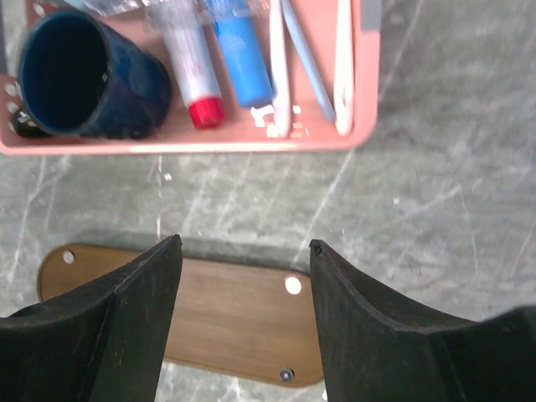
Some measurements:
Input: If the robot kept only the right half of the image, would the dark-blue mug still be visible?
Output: No
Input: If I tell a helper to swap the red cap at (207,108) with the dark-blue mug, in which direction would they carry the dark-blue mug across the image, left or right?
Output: Right
